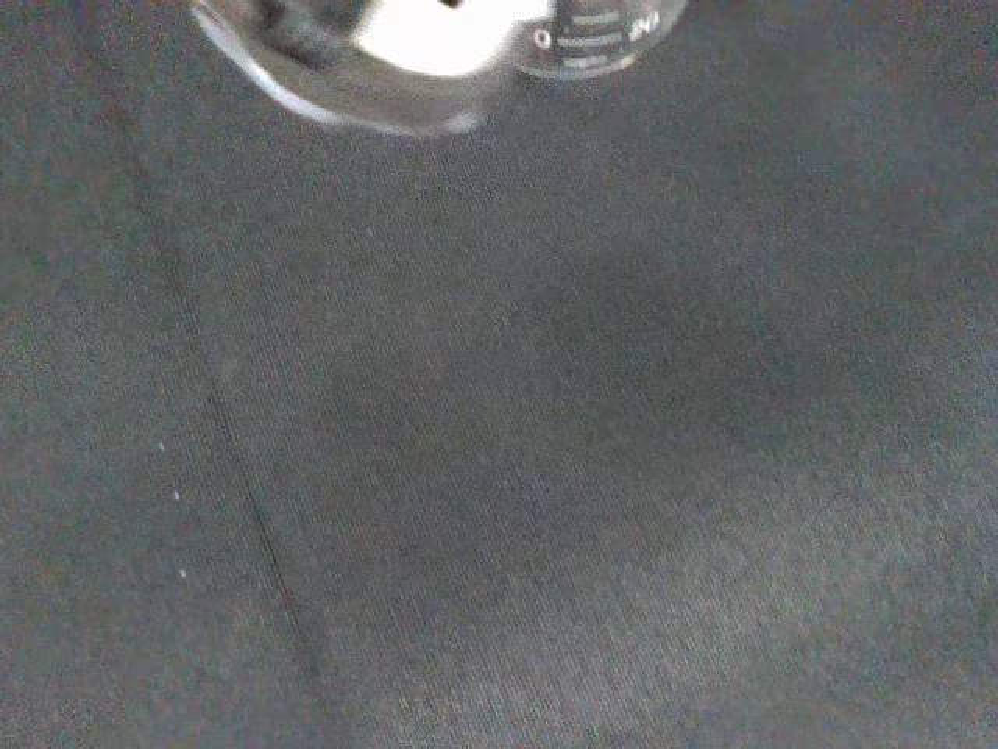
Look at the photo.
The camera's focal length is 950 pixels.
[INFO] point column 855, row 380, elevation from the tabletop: 0 cm.
